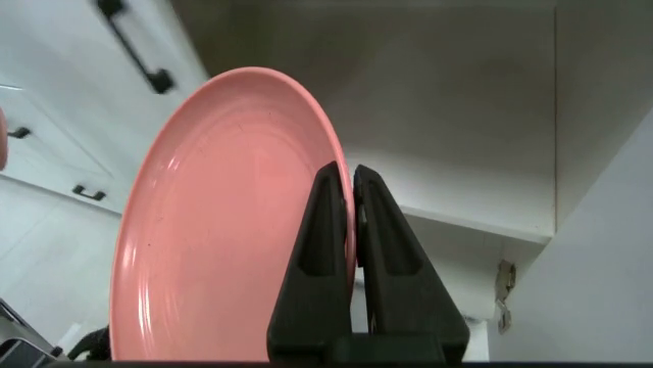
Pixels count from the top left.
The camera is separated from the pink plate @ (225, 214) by 0.16 m.
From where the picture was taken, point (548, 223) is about 0.36 m away.
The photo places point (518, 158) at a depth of 0.41 m.
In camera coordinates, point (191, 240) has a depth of 0.17 m.
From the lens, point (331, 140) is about 0.11 m away.
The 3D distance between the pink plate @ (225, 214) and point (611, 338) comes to 0.27 m.
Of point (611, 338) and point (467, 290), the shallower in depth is point (611, 338).
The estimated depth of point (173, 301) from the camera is 0.17 m.
